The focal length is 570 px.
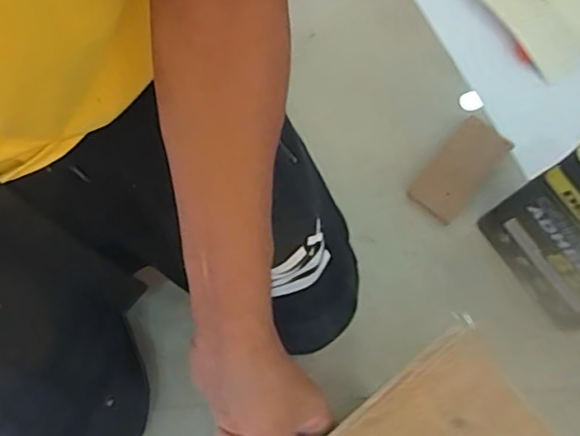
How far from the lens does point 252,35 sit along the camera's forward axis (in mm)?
310

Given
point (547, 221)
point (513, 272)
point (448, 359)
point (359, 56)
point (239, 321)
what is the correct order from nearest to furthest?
point (239, 321), point (448, 359), point (547, 221), point (513, 272), point (359, 56)

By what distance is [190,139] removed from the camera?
0.33m

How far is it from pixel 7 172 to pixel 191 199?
16.8cm

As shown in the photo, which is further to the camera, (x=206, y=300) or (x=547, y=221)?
(x=547, y=221)

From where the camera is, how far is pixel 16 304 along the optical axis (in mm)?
458

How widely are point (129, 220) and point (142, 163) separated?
5.1cm

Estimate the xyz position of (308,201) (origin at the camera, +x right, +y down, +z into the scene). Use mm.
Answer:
(15, -17, 529)

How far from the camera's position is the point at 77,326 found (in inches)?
19.43

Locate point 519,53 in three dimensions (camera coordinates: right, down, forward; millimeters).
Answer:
(295, -218, 766)

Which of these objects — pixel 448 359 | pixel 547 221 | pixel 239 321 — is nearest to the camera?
pixel 239 321

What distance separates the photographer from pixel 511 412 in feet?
1.31

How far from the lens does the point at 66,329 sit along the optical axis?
0.49m

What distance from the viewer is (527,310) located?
68.7 centimetres

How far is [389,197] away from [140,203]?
0.34m

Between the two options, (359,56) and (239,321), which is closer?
(239,321)

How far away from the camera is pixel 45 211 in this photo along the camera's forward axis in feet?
1.45

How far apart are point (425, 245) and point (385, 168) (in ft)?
0.36

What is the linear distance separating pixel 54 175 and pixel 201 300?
176mm

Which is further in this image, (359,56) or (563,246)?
(359,56)

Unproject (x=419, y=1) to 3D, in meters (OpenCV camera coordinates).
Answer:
(0.177, -0.305, 0.798)

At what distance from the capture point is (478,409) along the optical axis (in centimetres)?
40.1

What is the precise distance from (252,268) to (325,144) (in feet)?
1.39
